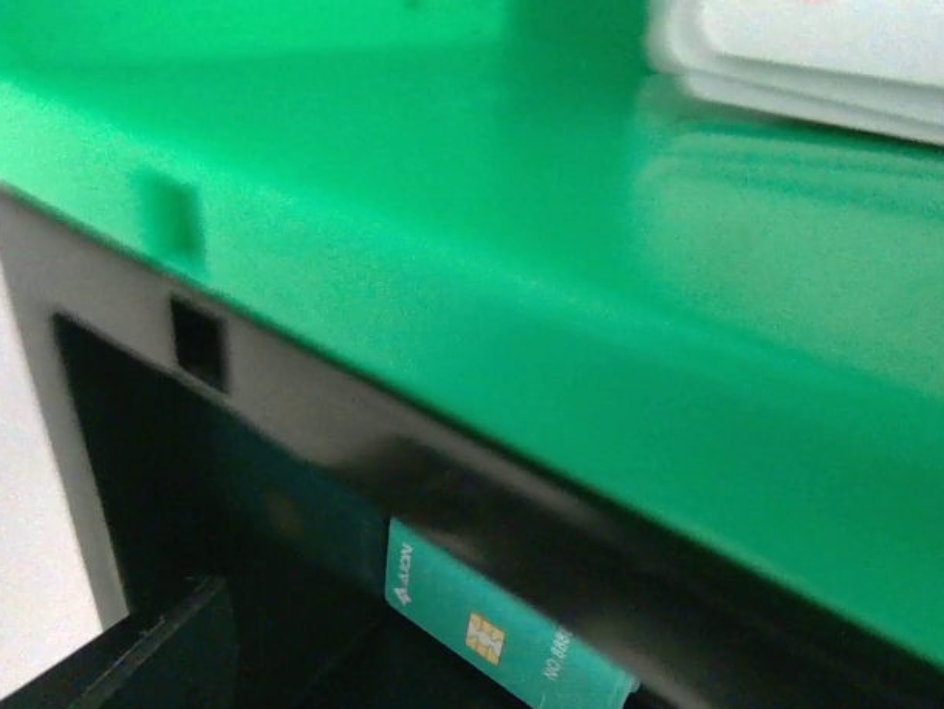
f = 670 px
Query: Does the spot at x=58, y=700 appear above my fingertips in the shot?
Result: No.
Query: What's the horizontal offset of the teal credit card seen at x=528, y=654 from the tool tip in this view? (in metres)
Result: 0.015 m to the right to line up with the teal credit card seen at x=528, y=654.
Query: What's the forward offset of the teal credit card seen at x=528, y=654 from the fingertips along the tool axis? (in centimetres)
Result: Close to 2.6 cm.
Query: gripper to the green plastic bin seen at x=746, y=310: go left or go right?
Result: Right!
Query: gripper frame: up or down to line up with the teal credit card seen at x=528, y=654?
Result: In the gripper frame, the vertical direction toward the teal credit card seen at x=528, y=654 is down.
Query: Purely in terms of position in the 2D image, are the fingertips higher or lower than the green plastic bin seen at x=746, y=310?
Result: In the 2D image, the fingertips appear lower than the green plastic bin seen at x=746, y=310.
